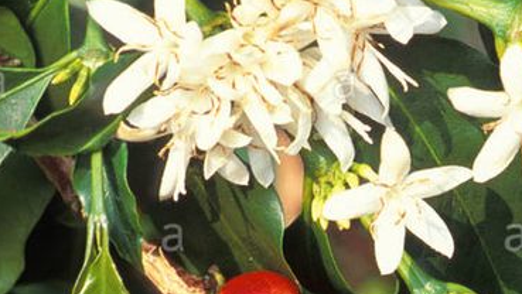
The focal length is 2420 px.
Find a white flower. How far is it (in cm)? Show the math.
Pixel: (398, 202)
Opposite edges: (331, 221), (467, 167)
Size in pixels = sqrt((467 - 331)^2 + (221 - 167)^2) = 146 px
Real size ≈ 2.4 cm
Distance = focal length * real size / size in pixels = 2420 * 2.4 / 146 = 39.8 cm
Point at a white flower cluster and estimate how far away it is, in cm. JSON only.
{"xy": [277, 26], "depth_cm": 36.7}
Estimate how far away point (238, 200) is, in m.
0.410
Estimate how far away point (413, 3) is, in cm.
38.1
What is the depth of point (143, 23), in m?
0.378
